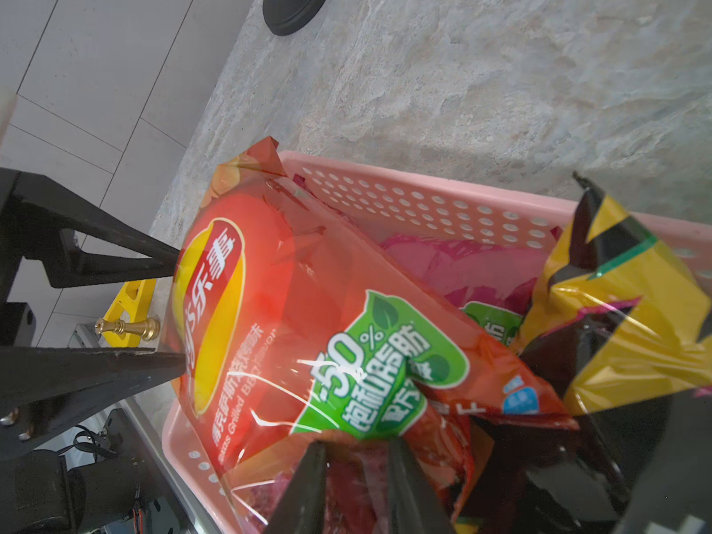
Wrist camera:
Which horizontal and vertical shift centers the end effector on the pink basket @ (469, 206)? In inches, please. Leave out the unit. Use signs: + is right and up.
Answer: +2.5, +1.8
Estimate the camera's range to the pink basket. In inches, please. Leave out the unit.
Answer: 6.9
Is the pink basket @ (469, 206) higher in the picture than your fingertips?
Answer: yes
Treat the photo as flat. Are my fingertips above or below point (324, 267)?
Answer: below
